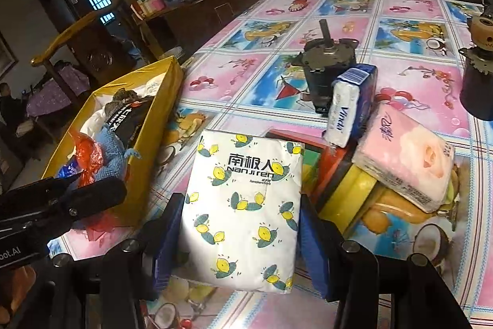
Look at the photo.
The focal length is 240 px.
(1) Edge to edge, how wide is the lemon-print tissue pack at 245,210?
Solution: Maybe 5 centimeters.
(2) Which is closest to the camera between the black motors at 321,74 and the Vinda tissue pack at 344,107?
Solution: The Vinda tissue pack is in front.
